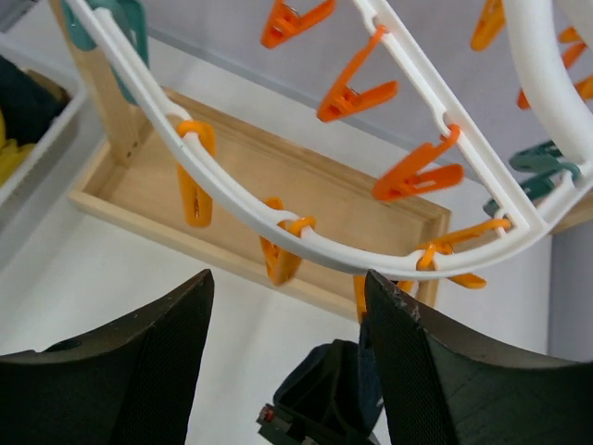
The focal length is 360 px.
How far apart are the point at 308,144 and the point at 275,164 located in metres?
0.085

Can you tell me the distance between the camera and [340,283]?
598 mm

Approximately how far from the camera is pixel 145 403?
80 millimetres

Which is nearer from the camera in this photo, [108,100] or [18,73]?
[108,100]

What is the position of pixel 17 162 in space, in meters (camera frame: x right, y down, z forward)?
(-0.348, -0.078, 0.446)

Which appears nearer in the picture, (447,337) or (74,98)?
(447,337)

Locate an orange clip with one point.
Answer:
(359, 301)

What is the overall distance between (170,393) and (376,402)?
209 millimetres

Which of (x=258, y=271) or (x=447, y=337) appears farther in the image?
(x=258, y=271)

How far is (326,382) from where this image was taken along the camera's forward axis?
29.7 centimetres

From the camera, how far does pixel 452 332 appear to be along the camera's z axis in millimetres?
85

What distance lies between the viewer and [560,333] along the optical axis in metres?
0.663

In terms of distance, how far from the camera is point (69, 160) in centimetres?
57.5

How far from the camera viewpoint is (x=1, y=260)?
502 millimetres

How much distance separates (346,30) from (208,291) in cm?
57.7

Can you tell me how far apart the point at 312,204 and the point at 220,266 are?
19.3 centimetres

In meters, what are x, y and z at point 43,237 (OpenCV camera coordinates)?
(-0.371, 0.018, 0.525)

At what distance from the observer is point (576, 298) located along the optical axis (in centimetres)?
67.2
